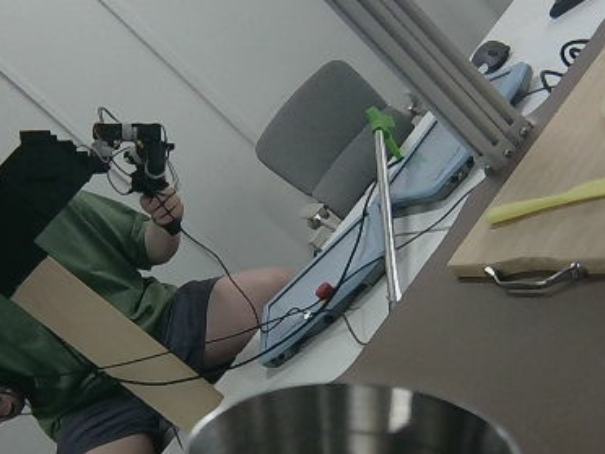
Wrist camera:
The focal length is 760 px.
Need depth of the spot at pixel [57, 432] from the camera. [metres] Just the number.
1.55
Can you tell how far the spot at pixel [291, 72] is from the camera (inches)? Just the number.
114
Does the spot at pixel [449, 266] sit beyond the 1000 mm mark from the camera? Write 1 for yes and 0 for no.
0
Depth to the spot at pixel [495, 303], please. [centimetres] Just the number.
63
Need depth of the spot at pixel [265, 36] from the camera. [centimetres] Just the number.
286
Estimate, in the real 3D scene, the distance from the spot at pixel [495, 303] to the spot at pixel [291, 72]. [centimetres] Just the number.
236
